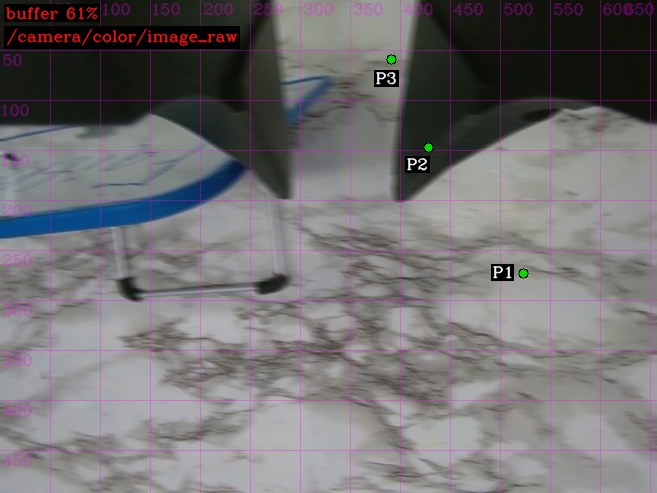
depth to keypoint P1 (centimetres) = 27.7
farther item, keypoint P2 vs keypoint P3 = keypoint P3
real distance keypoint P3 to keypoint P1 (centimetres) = 17.6
